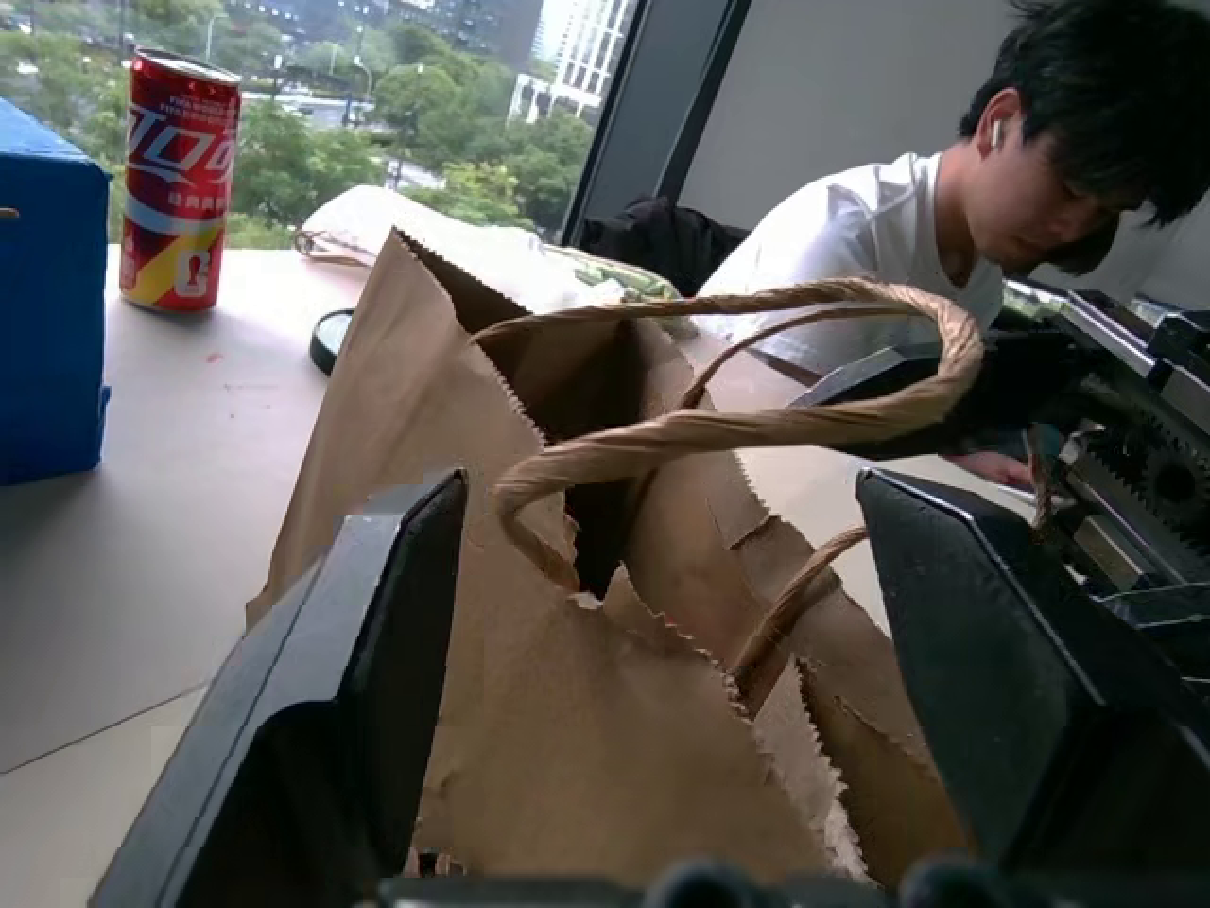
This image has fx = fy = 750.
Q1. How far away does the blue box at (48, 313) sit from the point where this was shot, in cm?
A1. 26.1 centimeters.

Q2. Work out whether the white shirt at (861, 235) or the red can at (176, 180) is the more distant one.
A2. The white shirt.

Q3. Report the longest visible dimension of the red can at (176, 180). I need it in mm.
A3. 141 millimeters.

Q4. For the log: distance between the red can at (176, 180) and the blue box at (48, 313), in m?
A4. 0.194 meters.

